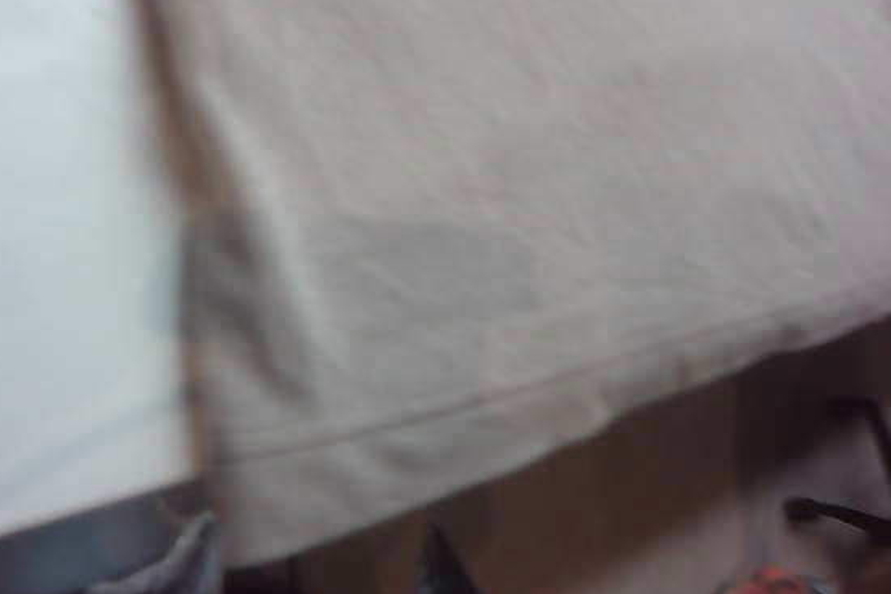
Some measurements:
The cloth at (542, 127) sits 15 centimeters from the gripper's fingertips.
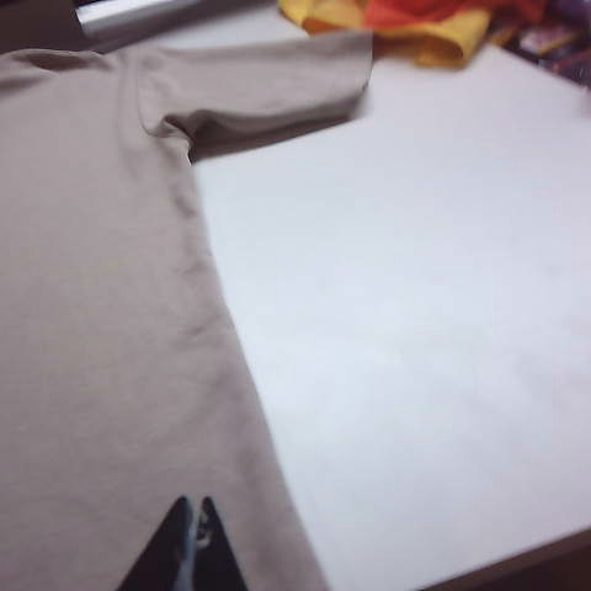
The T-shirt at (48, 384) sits 24 centimeters from the gripper's fingertips.
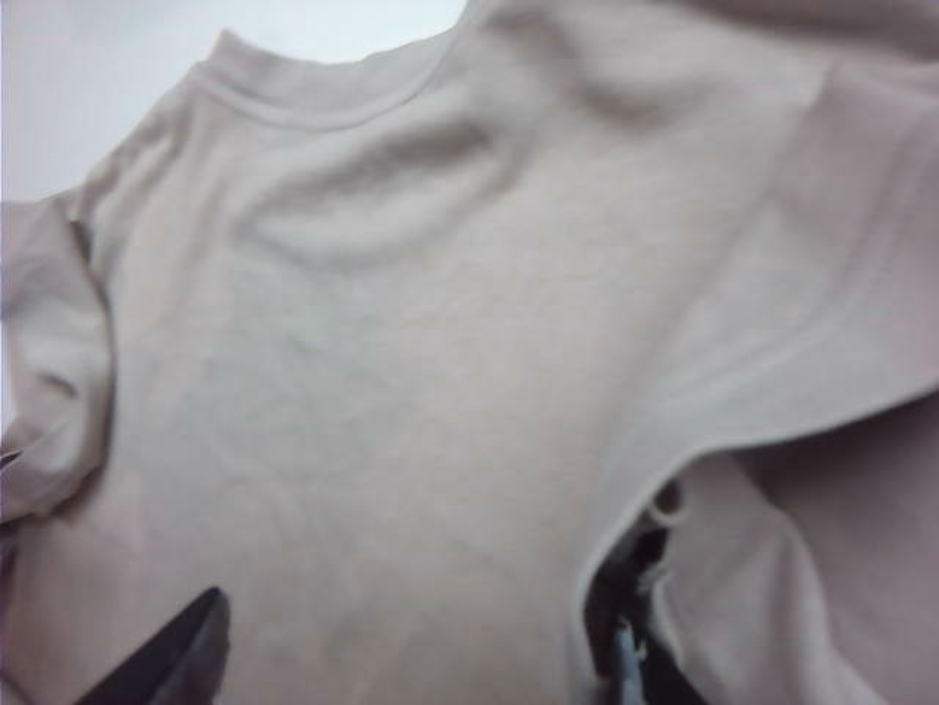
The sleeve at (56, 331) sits 34 centimeters from the gripper's fingertips.
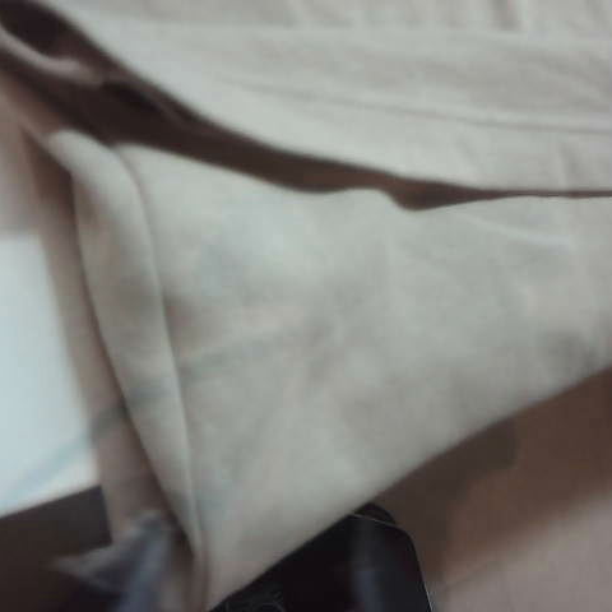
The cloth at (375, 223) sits 9 centimeters from the gripper's fingertips.
